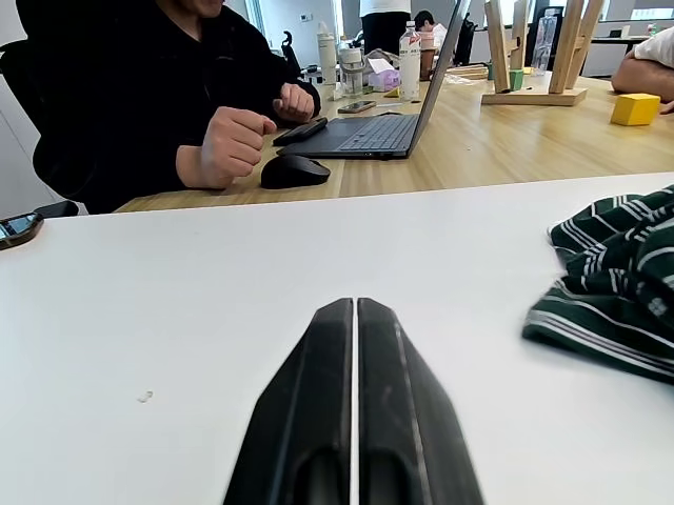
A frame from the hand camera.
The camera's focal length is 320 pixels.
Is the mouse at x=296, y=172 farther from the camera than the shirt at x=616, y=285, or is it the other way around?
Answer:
The mouse
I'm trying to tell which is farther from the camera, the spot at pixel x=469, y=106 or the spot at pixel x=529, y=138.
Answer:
The spot at pixel x=469, y=106
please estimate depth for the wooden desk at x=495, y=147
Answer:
Approximately 46.6 centimetres
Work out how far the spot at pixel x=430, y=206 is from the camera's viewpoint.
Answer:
Approximately 31.6 centimetres
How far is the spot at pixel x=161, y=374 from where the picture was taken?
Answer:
Approximately 18.2 centimetres
